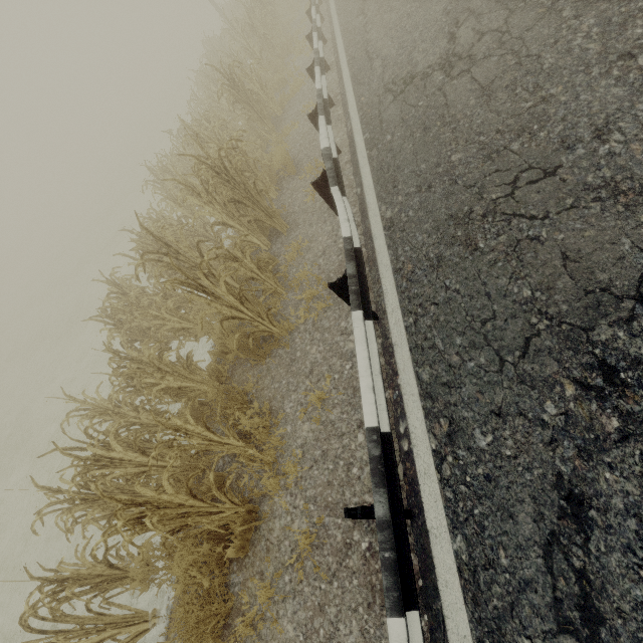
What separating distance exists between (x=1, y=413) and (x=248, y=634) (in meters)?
20.9

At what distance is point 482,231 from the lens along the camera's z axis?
332cm

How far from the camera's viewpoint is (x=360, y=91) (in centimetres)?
647

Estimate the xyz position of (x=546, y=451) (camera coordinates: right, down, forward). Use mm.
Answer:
(1571, 911, 2250)

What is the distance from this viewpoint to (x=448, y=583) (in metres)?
2.29

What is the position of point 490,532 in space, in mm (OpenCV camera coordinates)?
(1189, 1485, 2258)

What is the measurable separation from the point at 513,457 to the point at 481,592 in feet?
2.98

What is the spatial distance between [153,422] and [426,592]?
452 cm

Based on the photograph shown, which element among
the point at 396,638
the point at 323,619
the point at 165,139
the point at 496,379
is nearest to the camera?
the point at 396,638

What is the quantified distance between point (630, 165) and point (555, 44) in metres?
2.24

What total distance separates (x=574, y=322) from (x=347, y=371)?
7.26 ft

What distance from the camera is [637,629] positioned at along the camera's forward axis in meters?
1.70

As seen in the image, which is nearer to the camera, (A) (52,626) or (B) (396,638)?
(B) (396,638)

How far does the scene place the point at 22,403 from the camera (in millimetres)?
14961

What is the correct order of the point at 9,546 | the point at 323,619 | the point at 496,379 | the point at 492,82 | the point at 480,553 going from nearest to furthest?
the point at 480,553
the point at 496,379
the point at 323,619
the point at 492,82
the point at 9,546

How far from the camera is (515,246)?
9.92ft

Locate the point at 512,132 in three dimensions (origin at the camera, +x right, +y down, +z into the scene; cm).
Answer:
(215, -213, 362)

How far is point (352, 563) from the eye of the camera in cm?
288

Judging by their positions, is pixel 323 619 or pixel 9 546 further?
pixel 9 546

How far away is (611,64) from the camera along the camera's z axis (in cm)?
322

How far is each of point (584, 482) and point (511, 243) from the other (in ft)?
6.70

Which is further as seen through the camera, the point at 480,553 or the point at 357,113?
the point at 357,113
